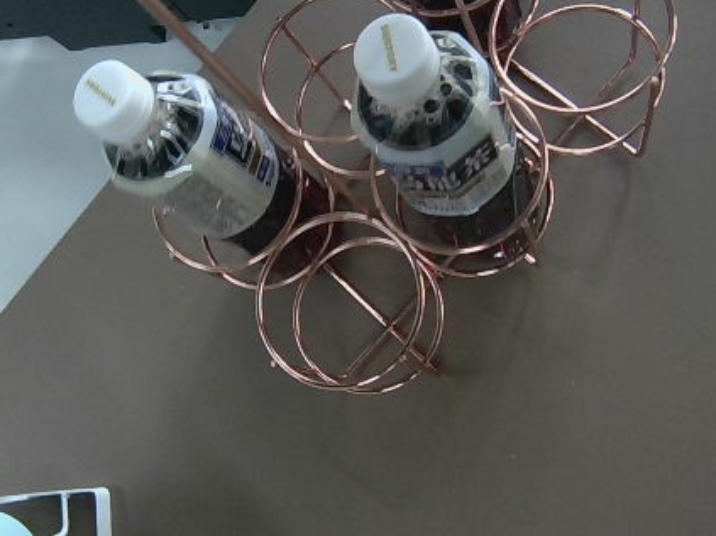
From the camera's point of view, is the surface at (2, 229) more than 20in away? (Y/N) Y
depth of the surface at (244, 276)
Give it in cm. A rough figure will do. 53cm
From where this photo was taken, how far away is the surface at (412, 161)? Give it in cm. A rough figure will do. 35cm
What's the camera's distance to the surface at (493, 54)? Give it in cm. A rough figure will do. 46cm
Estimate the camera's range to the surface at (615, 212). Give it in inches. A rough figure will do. 19in
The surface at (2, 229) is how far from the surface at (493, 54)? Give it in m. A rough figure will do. 0.48m
